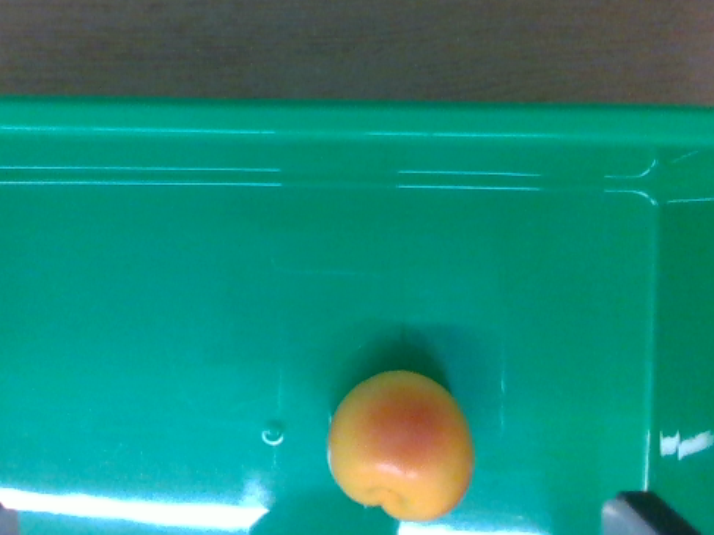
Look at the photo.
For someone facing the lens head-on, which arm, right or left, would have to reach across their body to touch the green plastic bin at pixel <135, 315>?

Left.

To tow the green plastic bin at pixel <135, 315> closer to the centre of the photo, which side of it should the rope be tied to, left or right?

Right.

